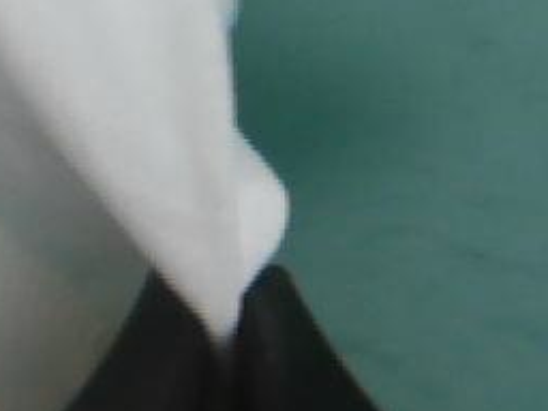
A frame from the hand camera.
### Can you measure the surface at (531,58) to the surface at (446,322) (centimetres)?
5.1 centimetres.

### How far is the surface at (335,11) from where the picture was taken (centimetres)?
17.7 centimetres.

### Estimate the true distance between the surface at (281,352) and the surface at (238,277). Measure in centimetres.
1.7 centimetres.

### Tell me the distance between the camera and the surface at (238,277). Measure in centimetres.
11.5 centimetres.

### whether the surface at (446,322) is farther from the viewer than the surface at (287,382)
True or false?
True.

